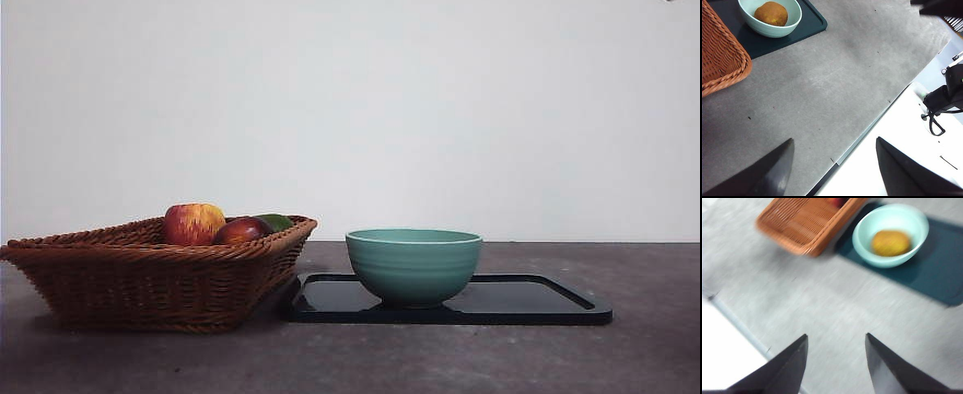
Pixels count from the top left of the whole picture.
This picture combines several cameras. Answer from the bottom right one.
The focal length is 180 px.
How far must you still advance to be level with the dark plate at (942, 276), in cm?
21 cm.

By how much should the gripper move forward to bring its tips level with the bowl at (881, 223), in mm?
289 mm.

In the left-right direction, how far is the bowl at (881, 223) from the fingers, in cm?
9 cm right.

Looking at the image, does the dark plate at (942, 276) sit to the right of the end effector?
Yes.

